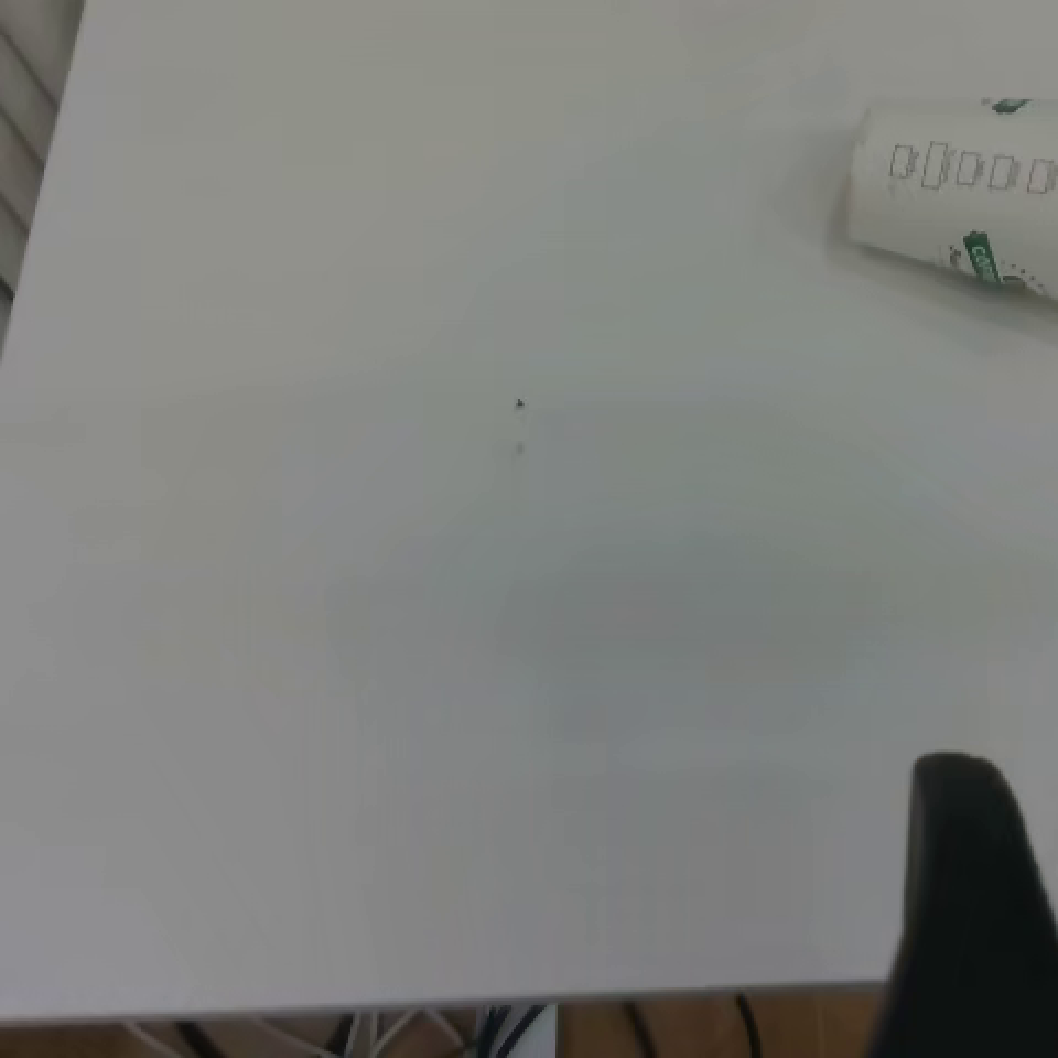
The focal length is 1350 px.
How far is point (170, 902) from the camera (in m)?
0.454
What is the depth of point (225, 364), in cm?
54.7
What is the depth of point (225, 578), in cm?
50.5
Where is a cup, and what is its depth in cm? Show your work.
Position in the image: (1010, 192)
Opposite edges: (978, 280), (1023, 101)
Apparent size = √((1023 − 978)² + (280 − 101)²) = 185 px
Physical size ≈ 6.9 cm
Depth = focal length × physical size ÷ apparent size = 1350 × 6.9 ÷ 185 = 50.4 cm
